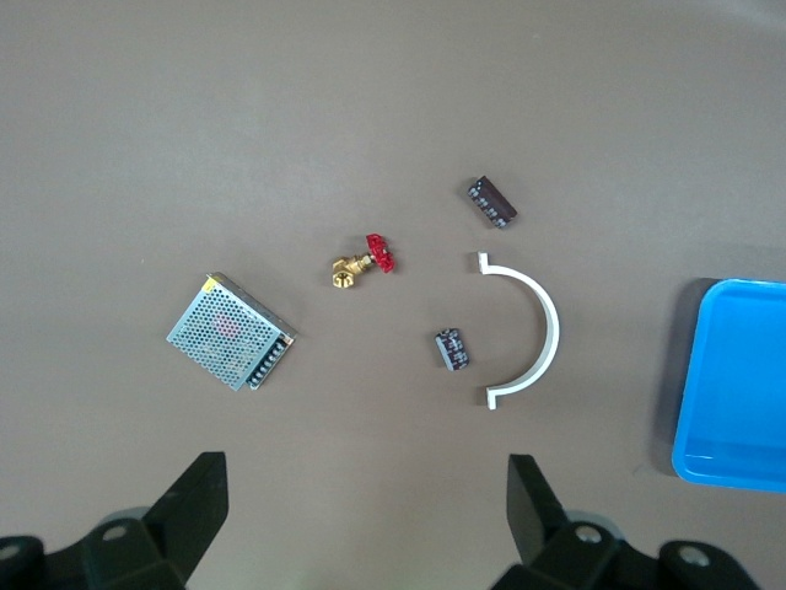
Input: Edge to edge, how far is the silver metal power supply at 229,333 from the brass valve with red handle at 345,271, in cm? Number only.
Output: 7.7
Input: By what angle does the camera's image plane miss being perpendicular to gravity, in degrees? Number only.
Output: 7
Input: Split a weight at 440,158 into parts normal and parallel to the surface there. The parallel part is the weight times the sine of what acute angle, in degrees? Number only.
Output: 0
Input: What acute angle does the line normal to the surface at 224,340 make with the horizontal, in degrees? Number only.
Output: 84
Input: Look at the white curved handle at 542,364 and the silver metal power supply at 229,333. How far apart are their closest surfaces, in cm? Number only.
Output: 23.5
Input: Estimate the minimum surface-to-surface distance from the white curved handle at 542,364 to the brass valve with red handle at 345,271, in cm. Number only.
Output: 10.2
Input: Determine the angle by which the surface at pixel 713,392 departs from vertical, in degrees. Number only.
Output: 89
